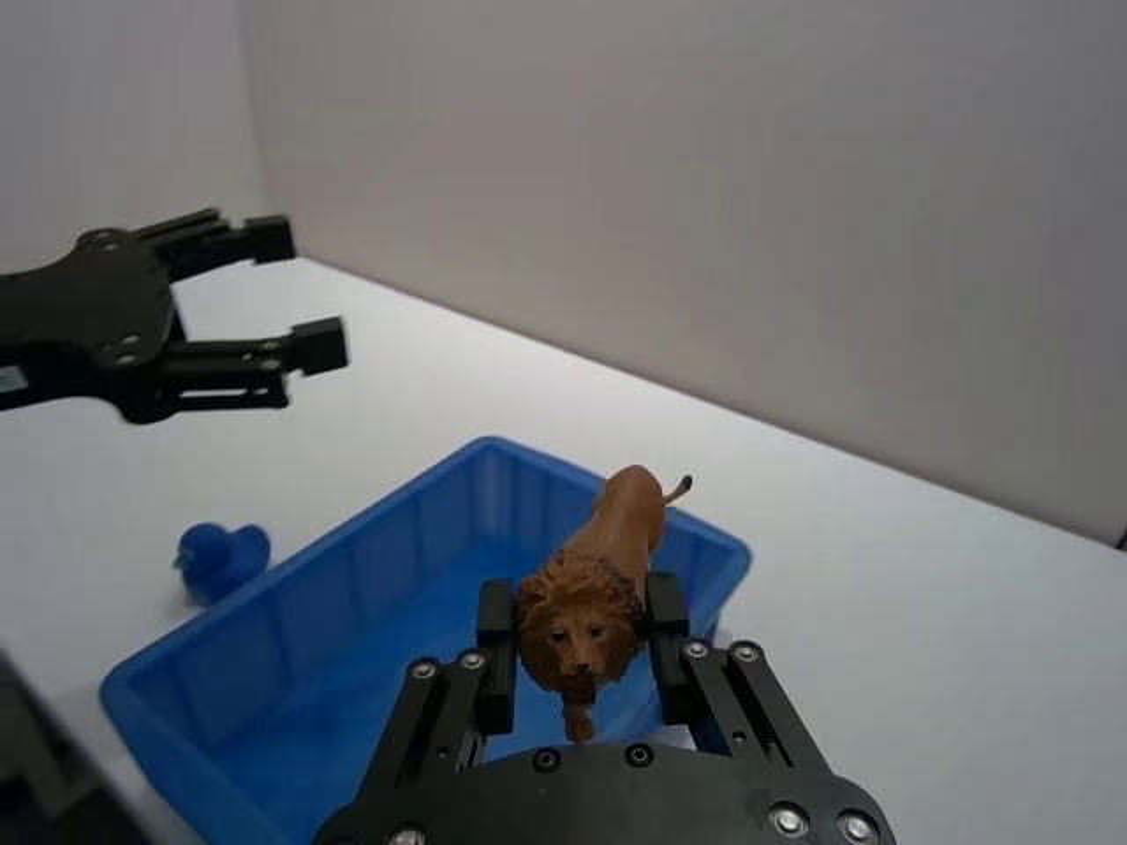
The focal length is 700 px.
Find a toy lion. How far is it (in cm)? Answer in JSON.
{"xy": [599, 592], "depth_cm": 16.2}
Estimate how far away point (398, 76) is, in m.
0.677
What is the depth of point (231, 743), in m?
0.312
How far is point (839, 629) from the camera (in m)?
0.398
